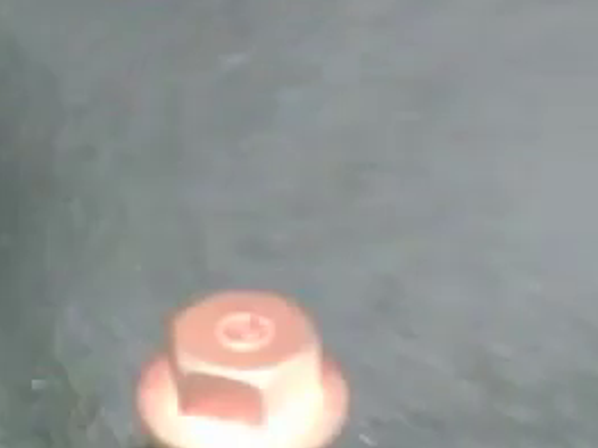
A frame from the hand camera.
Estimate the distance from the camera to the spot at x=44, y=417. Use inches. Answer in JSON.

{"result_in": 7.0}

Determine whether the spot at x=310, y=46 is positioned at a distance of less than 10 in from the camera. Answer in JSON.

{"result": true}

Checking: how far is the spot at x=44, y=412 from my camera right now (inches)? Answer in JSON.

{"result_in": 7.0}

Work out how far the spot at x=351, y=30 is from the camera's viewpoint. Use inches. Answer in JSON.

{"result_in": 6.2}

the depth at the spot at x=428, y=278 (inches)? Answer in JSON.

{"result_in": 6.6}

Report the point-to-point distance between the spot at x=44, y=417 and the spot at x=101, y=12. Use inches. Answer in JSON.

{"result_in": 2.7}

